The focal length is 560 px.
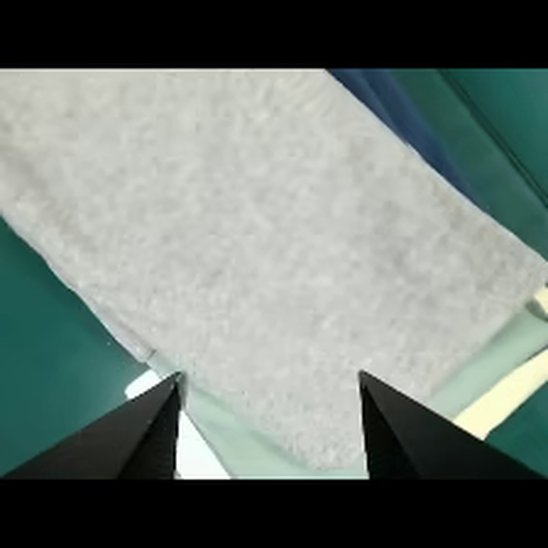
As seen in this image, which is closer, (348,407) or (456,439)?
(456,439)

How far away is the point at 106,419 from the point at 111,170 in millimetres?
257

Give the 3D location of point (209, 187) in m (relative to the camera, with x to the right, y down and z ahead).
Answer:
(-0.018, -0.074, 0.354)

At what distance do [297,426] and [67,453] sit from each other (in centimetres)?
26.2

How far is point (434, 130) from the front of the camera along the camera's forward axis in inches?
15.07

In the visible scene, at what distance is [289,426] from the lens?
36.2 centimetres

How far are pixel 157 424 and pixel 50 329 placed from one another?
286mm

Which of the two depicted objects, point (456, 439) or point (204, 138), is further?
point (204, 138)

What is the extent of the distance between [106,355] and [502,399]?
27.2cm

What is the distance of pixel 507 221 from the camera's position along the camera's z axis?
1.235ft

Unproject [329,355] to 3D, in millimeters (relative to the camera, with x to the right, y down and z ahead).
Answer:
(58, 33, 356)

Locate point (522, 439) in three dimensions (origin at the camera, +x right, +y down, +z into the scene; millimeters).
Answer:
(190, 90, 376)

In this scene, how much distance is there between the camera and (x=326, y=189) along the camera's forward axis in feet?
1.152

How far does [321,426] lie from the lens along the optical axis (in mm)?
358

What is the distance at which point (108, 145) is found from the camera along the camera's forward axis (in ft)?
1.175

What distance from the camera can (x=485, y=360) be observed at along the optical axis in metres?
0.368

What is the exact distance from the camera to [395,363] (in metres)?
0.359

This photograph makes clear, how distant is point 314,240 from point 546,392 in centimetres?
18.5

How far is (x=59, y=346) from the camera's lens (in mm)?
403

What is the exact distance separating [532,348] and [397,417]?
0.920 ft
